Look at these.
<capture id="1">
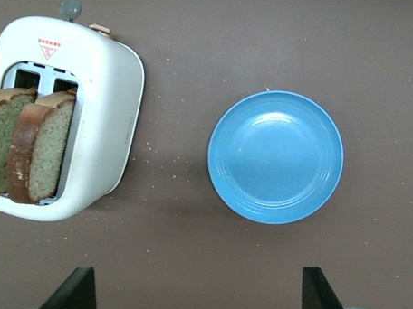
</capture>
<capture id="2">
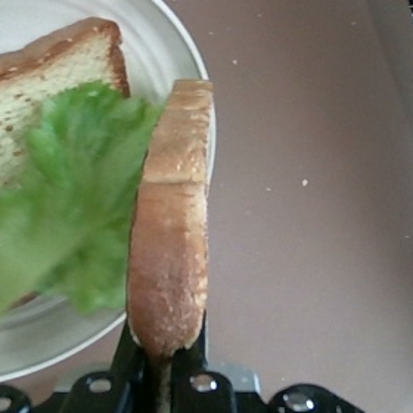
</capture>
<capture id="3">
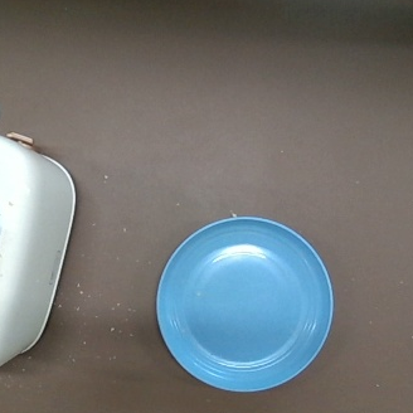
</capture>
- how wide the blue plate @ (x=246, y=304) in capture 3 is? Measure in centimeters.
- 19.8 cm
